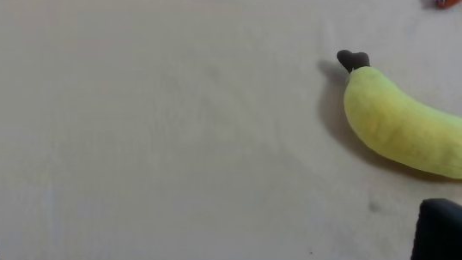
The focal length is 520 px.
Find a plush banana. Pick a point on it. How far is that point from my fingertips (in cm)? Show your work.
Where the fingertips would meet: pixel (205, 244), depth ≈ 12.0 cm
Plush banana: pixel (411, 134), depth ≈ 39.0 cm
Ahead = object depth - fingertip depth = 39.0 - 12.0 = 27.0 cm
Right of the fingertips ≈ 16.0 cm
Down from the fingertips ≈ -2.0 cm
Straight-line distance = sqrt(ahead^2 + right^2 + down^2) = sqrt(27.0^2 + 16.0^2 + (-2.0)^2) = 31.4 cm
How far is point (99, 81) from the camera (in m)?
0.456
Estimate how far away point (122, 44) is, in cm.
48.2
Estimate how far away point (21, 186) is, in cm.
39.5
